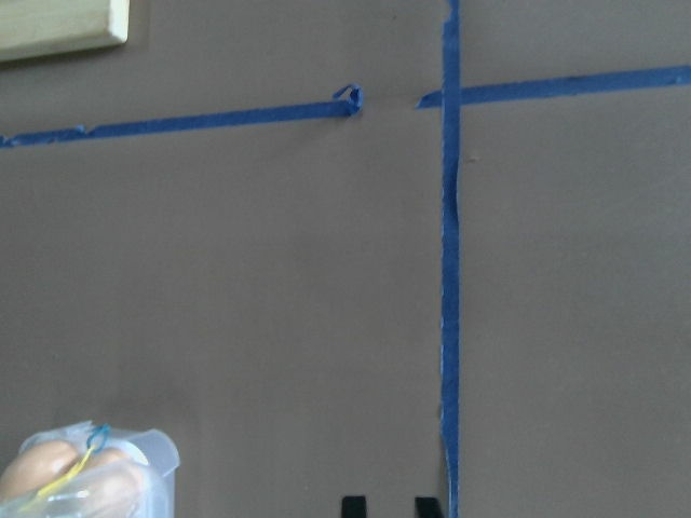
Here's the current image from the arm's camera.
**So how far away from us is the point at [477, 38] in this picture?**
0.284 m

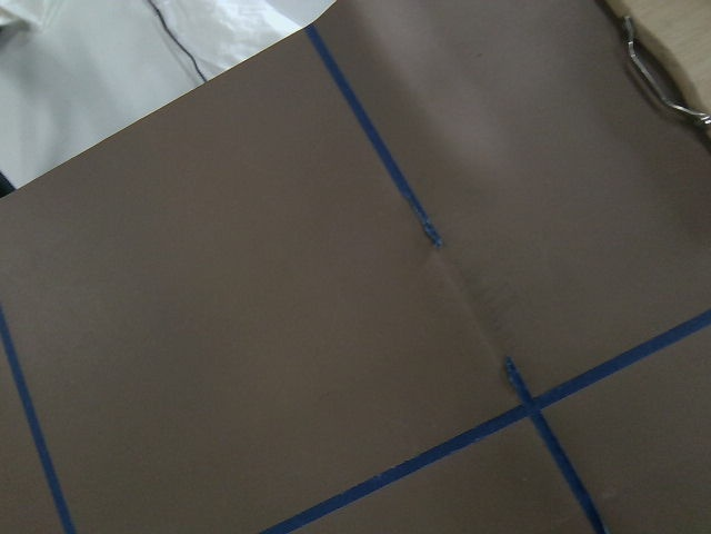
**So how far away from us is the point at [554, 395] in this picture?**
0.403 m

